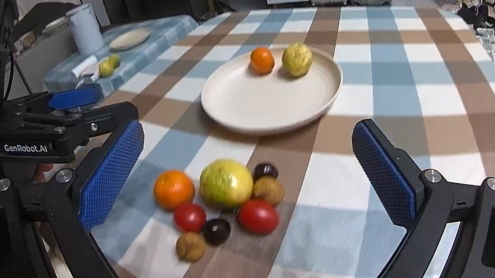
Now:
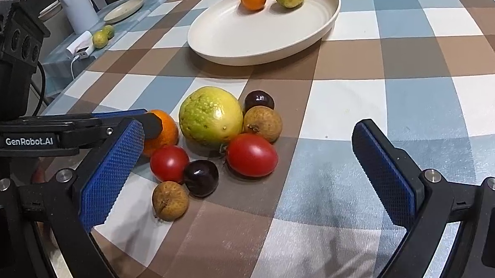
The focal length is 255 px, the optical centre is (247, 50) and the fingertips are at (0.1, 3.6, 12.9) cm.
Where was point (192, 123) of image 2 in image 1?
[213, 191]
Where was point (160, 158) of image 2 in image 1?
[183, 213]
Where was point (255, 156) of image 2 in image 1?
[261, 217]
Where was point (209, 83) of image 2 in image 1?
[221, 145]
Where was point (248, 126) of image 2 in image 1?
[257, 195]
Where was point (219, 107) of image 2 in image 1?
[235, 179]
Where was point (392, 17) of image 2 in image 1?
[387, 93]
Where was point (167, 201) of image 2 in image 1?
[190, 249]
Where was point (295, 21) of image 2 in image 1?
[300, 93]
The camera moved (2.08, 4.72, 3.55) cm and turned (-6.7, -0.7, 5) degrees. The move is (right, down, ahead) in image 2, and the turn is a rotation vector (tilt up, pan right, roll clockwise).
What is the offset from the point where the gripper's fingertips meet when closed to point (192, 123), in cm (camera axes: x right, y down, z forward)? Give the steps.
In image 1: (213, 191)
Lens distortion: noticeable, but triangulation still works here
Without the rotation = (213, 191) rotated by (6.7, 0.7, -5) degrees = (228, 156)
Shift in x = 228 - 192 = 36 px
Pixels from centre = 228 - 247 = -19 px
Depth = (focal length · move right - pixels from centre · move ahead) / shift = (255 · 2.08 - (-19) · 3.55) / 36 = (530.4 - (-67.45)) / 36 = 597.85 / 36 = 16.6 cm
Right of the camera ≈ -3.7 cm
Down from the camera ≈ 4.9 cm
Offset = (right, down, depth) - fingertips = (-3.7, 4.9, 16.6) - (0.1, 3.6, 12.9) = (-3.8, 1.3, 3.7) cm
Between the fingers? no
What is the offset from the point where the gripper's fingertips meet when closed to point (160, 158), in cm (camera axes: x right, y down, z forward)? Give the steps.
In image 1: (183, 213)
Lens distortion: noticeable, but triangulation still works here
Without the rotation = (183, 213) rotated by (6.7, 0.7, -5) degrees = (203, 178)
Shift in x = 203 - 160 = 43 px
Pixels from centre = 203 - 247 = -44 px
Depth = (focal length · move right - pixels from centre · move ahead) / shift = (255 · 2.08 - (-44) · 3.55) / 43 = (530.4 - (-156.2)) / 43 = 686.6 / 43 = 16.0 cm
Right of the camera ≈ -6.1 cm
Down from the camera ≈ 7.6 cm
Offset = (right, down, depth) - fingertips = (-6.1, 7.6, 16.0) - (0.1, 3.6, 12.9) = (-6.2, 4.0, 3.1) cm
Between the fingers? no
